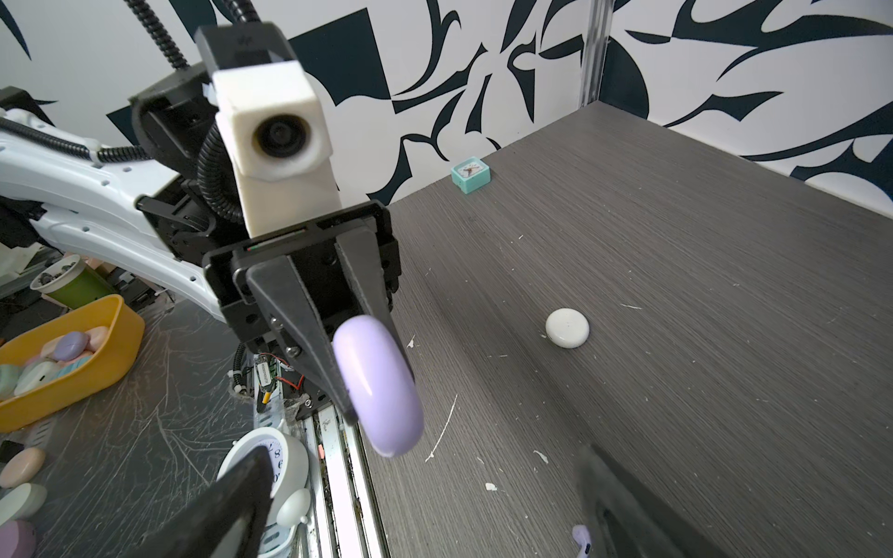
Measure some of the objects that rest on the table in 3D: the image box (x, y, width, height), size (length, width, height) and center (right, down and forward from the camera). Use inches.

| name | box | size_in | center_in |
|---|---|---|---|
| white round soap | [546, 308, 44, 41] | [1.8, 1.8, 0.8] | [5.9, 2.4, 15.7] |

